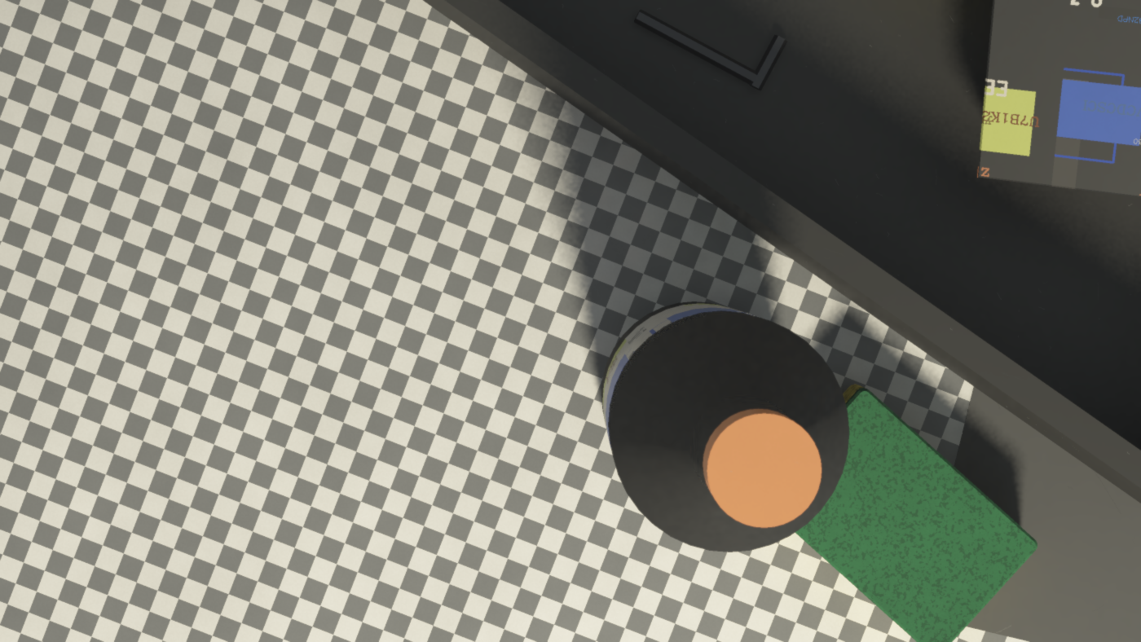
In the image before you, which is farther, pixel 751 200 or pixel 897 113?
pixel 897 113

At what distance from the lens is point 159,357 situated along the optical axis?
2.760 feet

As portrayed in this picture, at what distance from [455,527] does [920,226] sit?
22.5 centimetres

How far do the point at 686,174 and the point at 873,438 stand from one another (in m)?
0.129

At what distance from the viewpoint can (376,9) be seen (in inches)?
32.95

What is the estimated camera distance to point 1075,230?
0.836m

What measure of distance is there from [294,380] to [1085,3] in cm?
34.3

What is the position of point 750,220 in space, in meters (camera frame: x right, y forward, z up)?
(0.069, 0.791, 0.039)

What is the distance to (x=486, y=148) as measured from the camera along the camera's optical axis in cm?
83.9

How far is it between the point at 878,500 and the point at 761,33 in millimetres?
193

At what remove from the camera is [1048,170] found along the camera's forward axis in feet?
2.570

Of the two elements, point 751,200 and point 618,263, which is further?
point 618,263

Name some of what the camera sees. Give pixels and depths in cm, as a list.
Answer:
- bottle (723, 425): 55.0 cm

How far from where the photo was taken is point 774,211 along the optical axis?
2.507 feet

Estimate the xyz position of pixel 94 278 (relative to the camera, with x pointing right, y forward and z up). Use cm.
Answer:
(-19.4, 84.0, 1.7)

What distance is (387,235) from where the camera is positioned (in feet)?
2.755

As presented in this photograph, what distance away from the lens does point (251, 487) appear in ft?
2.765
